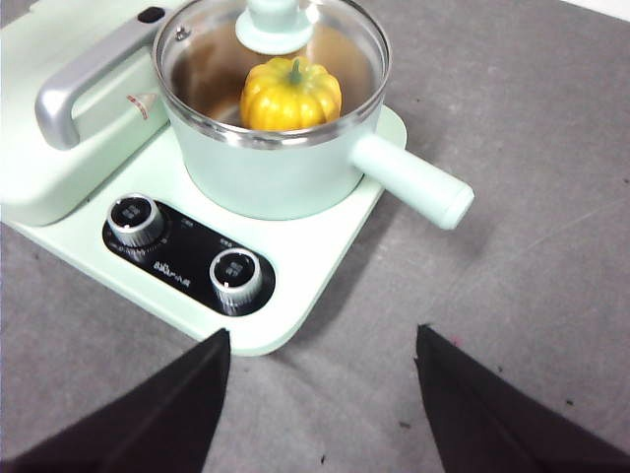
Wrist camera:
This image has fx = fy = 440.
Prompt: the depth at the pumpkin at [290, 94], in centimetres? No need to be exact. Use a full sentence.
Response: The z-distance from the camera to the pumpkin at [290, 94] is 33cm.

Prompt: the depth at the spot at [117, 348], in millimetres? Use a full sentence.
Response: From where the picture was taken, the spot at [117, 348] is about 332mm away.

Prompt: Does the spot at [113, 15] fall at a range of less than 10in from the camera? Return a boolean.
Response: False

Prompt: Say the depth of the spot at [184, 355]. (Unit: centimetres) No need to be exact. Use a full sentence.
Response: The z-distance from the camera to the spot at [184, 355] is 10cm.

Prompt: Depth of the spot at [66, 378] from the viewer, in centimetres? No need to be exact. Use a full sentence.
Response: Along the camera's viewing axis, the spot at [66, 378] is 32cm out.

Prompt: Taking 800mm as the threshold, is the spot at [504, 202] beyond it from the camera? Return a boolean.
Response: False

